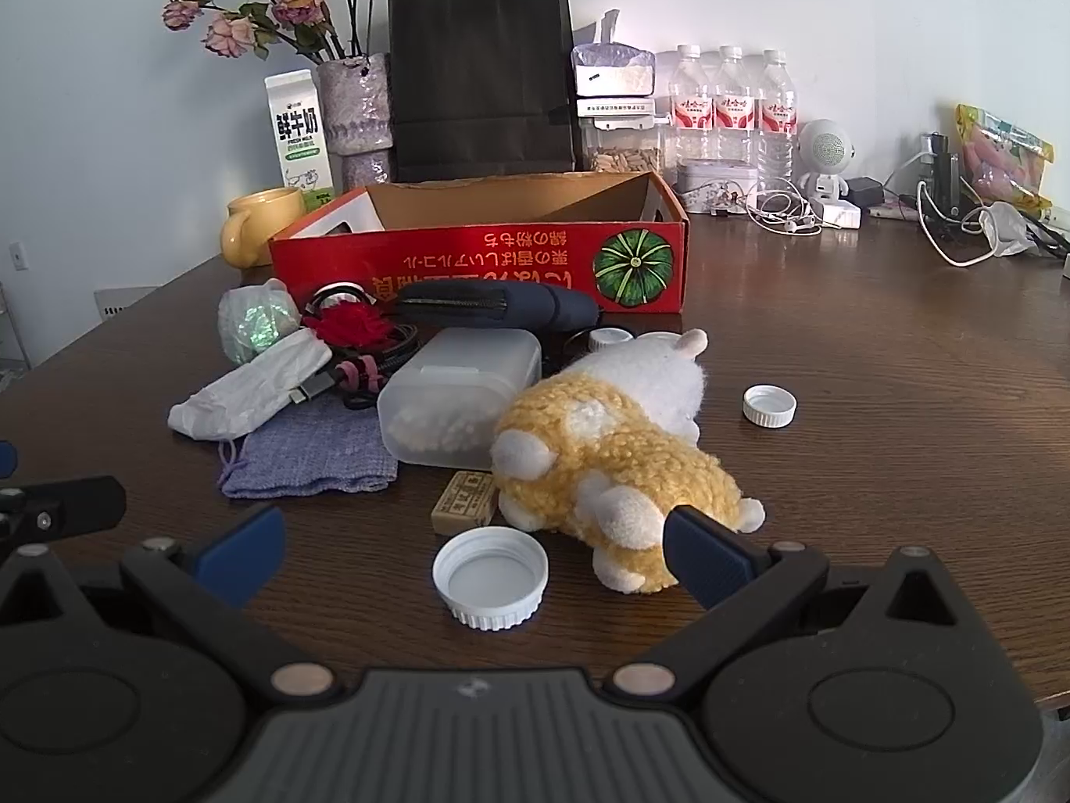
- Would a coin placed midway between the white lid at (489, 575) and the yellow mug be on the right of the yellow mug in the photo?
- Yes.
- Poking the yellow mug so it moves away from the image's vertical centre line: left or right side?
- Right.
- Which of the yellow mug or the plush toy could the wrist camera touch with a longer straight move?
- The yellow mug.
- Horizontally in the camera view, the space between the white cap at (767, 406) and the plush toy lies on which side of the plush toy, left or right?
- Right.
- After the white lid and the white cap at (767, 406) trade places, the white lid ends up on which side of where it started in the image, left or right?
- Right.
- Stretching a string straight from the camera to each, which of the white cap at (767, 406) or the yellow mug needs less string?
- The white cap.
